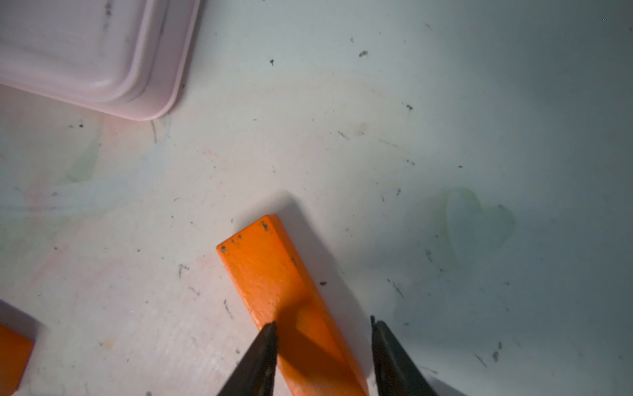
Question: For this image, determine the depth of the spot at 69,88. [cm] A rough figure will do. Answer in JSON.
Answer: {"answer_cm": 9}

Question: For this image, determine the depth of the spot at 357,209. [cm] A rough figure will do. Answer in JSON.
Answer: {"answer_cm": 11}

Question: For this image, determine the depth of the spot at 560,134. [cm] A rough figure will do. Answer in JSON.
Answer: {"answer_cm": 11}

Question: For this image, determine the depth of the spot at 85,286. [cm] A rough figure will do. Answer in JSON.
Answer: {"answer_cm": 12}

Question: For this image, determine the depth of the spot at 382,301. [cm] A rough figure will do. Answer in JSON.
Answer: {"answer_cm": 11}

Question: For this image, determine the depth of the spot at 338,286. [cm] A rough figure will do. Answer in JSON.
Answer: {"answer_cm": 11}

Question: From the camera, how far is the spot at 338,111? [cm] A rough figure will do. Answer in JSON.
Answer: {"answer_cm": 11}

